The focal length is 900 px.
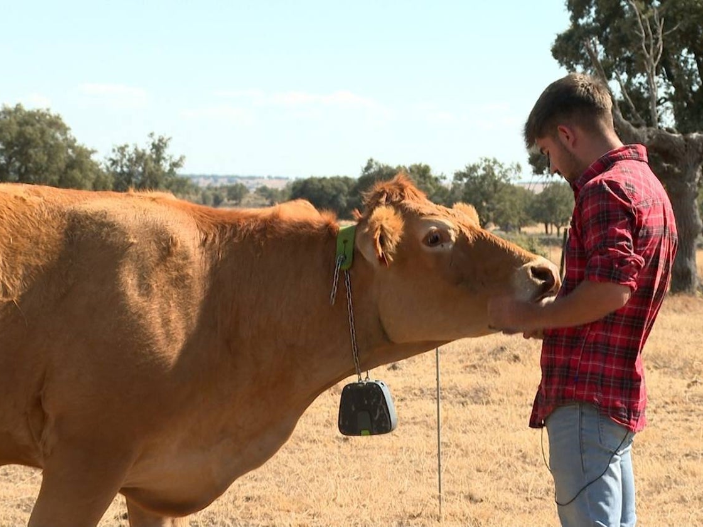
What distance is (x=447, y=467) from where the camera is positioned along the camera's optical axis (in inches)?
309

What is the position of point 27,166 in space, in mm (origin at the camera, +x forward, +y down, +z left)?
(46860, -5063, 16924)

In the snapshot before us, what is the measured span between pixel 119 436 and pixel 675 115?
2562 cm

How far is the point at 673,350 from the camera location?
13.1 metres

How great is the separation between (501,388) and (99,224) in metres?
7.32

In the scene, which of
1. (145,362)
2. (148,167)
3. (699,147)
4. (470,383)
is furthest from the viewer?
(148,167)

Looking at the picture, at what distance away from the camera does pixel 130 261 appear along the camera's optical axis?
4.28m

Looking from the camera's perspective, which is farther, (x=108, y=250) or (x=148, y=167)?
(x=148, y=167)

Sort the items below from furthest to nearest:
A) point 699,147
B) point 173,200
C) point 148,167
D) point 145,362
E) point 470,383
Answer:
point 148,167 > point 699,147 > point 470,383 > point 173,200 > point 145,362

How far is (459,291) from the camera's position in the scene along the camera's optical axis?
443 centimetres

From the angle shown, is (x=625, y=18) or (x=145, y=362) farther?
(x=625, y=18)

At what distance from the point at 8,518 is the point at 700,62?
25.1 meters

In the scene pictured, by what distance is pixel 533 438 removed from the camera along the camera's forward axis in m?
8.70

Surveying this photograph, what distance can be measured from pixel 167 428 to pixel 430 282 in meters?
1.45

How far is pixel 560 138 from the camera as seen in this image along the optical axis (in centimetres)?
358

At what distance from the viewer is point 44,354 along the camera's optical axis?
162 inches

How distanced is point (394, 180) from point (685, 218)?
21.6m

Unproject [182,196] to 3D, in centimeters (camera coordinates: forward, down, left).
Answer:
(6056, -450, 1135)

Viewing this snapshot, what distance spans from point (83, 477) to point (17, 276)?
976mm

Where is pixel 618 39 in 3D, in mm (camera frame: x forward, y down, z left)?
(26300, -6539, -7782)

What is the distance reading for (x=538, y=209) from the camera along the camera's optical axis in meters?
62.7

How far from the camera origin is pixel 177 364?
13.9ft

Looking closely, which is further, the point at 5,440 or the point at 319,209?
the point at 319,209
